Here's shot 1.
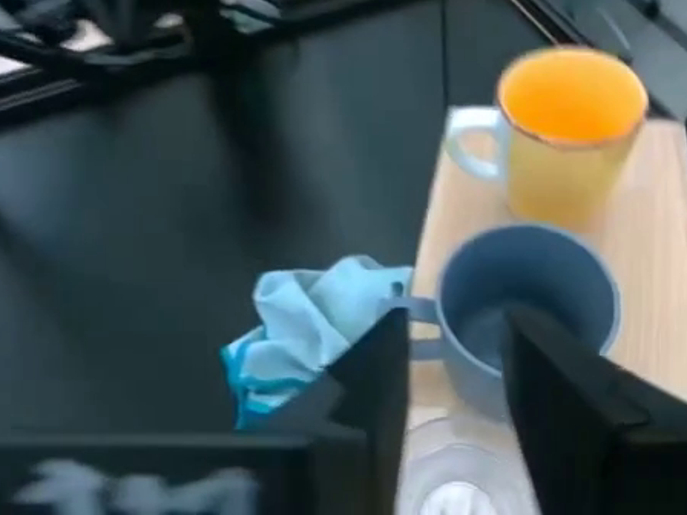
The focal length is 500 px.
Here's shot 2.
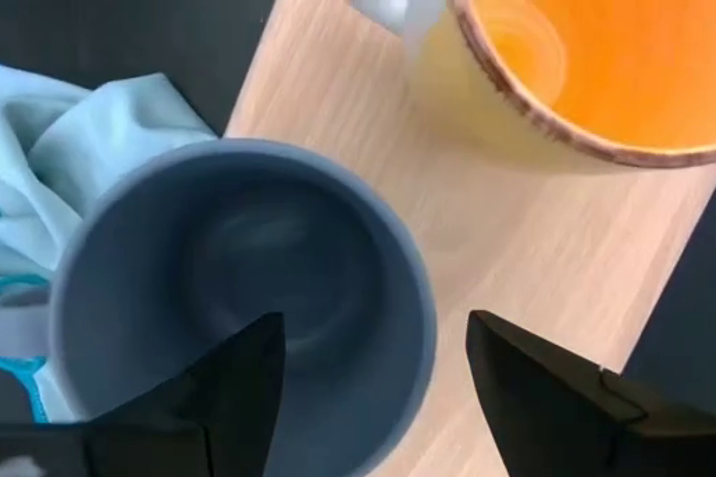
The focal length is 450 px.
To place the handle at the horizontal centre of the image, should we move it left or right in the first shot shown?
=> left
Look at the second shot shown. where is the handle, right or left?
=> left
